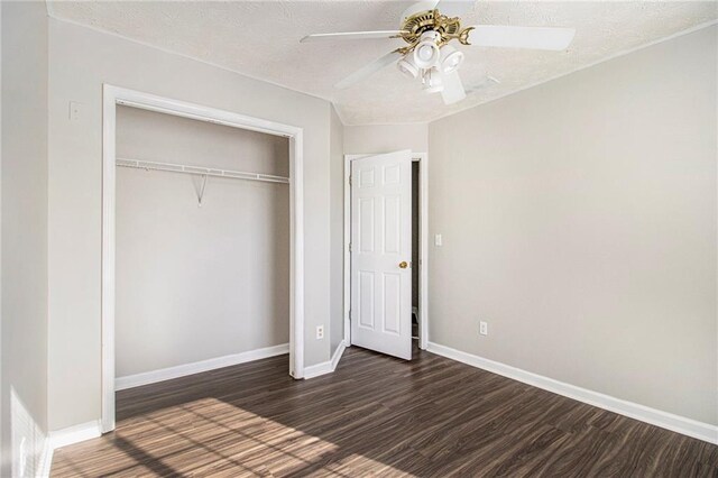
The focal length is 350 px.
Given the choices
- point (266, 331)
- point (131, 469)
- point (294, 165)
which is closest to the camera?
point (131, 469)

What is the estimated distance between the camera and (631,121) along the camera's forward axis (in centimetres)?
244

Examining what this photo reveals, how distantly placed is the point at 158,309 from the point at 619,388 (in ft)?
12.0

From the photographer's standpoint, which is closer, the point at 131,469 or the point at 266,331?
the point at 131,469

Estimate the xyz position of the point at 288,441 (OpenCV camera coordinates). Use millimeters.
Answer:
(-424, 1226, 2137)

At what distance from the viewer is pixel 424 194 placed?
3.90 m

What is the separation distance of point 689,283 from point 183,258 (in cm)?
378

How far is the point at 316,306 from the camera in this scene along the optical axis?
3.21 m

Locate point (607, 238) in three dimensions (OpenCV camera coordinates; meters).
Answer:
(1.79, 0.00, 2.55)

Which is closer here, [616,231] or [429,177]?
[616,231]

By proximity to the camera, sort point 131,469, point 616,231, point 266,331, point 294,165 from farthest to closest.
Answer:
point 266,331 > point 294,165 > point 616,231 > point 131,469

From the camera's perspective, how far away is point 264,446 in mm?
2094

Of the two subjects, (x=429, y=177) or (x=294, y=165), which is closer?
(x=294, y=165)

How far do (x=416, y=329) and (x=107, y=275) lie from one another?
11.7 feet

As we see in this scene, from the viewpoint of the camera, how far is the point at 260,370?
3.27m

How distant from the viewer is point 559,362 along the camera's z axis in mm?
2820

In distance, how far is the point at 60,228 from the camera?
6.81 feet

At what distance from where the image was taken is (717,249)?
2.10 metres

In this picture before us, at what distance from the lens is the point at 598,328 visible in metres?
2.60

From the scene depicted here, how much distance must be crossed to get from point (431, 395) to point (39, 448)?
241 cm

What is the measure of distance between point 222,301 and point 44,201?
1.73 m

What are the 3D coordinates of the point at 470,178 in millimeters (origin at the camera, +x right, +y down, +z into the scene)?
(1107, -595, 3502)

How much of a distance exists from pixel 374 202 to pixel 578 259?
1951 millimetres
